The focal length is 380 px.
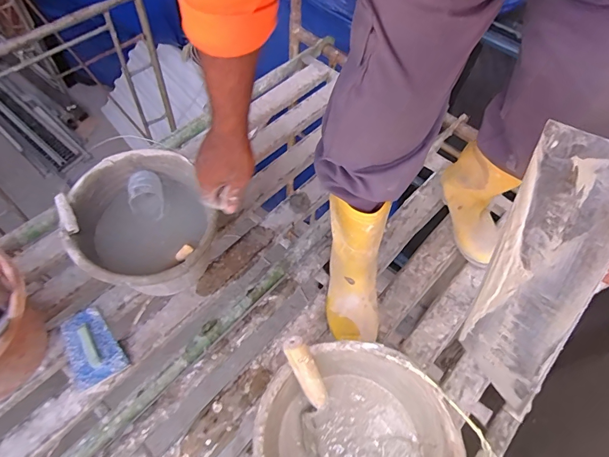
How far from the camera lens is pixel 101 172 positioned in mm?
763

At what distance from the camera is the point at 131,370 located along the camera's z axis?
0.743 meters

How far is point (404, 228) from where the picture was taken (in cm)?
93.7

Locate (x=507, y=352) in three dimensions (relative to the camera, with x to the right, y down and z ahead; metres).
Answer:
(0.193, 0.118, 0.365)

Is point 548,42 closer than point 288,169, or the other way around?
point 548,42

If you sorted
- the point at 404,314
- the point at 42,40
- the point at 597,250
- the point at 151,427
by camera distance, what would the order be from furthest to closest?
the point at 42,40
the point at 404,314
the point at 151,427
the point at 597,250

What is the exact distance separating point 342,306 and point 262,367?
19.6 cm

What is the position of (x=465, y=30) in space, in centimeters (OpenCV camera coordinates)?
(16.8, -20.7, 40.2)

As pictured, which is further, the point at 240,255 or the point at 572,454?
the point at 572,454

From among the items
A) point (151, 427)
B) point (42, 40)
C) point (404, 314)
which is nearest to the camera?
point (151, 427)

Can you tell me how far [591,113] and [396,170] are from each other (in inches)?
9.59

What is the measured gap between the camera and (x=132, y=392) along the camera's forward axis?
2.364 feet

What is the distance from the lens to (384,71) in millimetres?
425

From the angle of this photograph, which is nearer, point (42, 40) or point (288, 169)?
point (288, 169)

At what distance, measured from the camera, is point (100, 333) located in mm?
754

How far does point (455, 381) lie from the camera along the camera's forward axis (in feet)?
2.455

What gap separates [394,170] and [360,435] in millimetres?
416

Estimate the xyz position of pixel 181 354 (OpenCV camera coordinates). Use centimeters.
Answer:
(-24.3, 24.9, 75.8)

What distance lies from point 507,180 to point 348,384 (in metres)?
0.483

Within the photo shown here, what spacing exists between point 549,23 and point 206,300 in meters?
0.733

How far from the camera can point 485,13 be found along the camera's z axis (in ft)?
1.348

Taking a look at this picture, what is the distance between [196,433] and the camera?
0.688m

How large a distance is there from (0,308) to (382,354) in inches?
25.77
